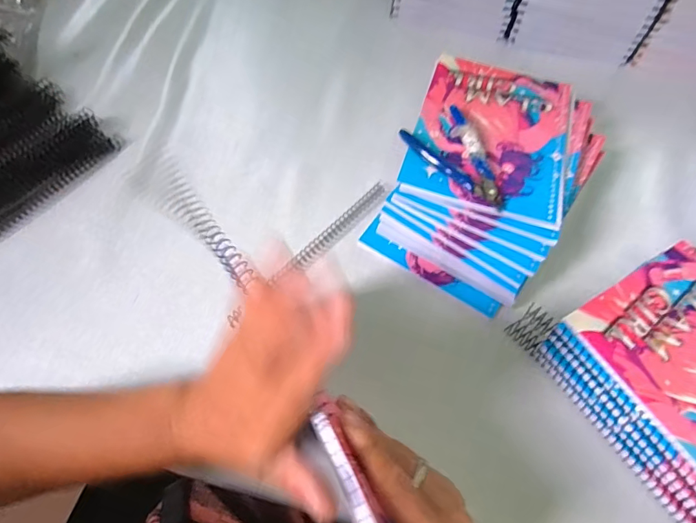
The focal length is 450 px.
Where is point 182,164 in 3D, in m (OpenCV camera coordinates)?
(-0.178, -0.104, 0.482)

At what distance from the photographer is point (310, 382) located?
0.208 m

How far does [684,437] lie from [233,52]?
60.8cm

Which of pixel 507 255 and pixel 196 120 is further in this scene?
pixel 196 120

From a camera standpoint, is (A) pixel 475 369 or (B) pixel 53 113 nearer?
(A) pixel 475 369

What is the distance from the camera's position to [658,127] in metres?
0.639

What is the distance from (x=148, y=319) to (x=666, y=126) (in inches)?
27.97

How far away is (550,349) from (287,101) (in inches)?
15.47

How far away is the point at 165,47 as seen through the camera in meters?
0.576

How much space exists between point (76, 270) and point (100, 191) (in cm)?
9.2

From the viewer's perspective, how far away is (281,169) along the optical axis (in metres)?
0.492

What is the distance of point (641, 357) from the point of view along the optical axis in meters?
0.345

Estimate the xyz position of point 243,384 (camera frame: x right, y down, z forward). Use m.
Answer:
(-0.054, 0.064, 0.235)

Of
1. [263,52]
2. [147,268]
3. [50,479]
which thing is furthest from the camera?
[263,52]

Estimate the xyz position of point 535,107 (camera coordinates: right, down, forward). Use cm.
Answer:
(19.6, -16.1, 47.0)

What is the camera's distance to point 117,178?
1.566 ft

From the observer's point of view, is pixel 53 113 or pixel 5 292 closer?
pixel 5 292

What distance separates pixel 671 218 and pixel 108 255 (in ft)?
1.864

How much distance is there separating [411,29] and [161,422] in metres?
0.575

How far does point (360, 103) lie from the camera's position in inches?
21.19

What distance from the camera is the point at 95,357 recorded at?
0.383 m

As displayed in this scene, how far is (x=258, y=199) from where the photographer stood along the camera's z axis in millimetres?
470

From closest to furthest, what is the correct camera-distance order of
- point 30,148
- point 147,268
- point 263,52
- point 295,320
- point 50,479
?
point 295,320
point 50,479
point 147,268
point 30,148
point 263,52
